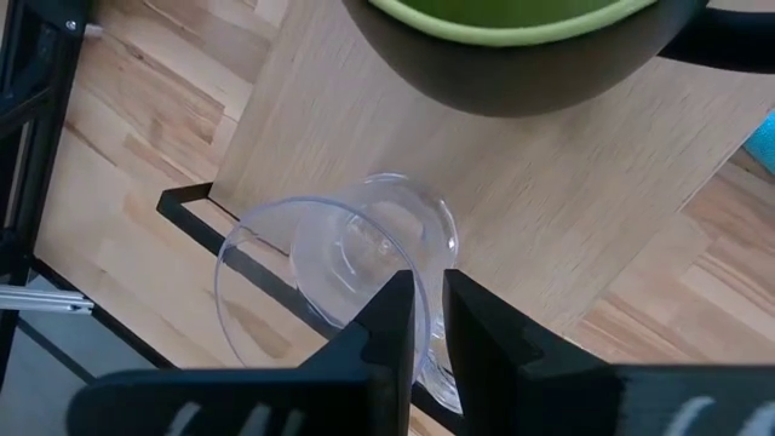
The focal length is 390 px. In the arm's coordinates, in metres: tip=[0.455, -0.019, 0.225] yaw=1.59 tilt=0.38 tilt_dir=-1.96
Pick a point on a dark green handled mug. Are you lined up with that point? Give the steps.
Dark green handled mug: at (506, 58)
Spot straight below the gripper: (476, 225)
Error right in the image ≈ 0.018 m
Error up in the image ≈ 0.056 m
Image right, in the arm's axes = (cos(yaw), sin(yaw)) = (cos(1.59), sin(1.59)) = (-0.019, 1.000)
Image up, in the arm's axes = (-sin(yaw), cos(yaw)) = (-1.000, -0.019)
Move = error right · image right + error up · image up = 0.018 · (-0.019, 1.000) + 0.056 · (-1.000, -0.019) = (-0.056, 0.017) m
Goal = tip + move = (0.455, -0.019) + (-0.056, 0.017) = (0.399, -0.002) m
Distance to move = √((-0.056)² + 0.017²) = 0.059 m
Lined up (within 0.02 m)? 0.059 ≥ 0.02, so no
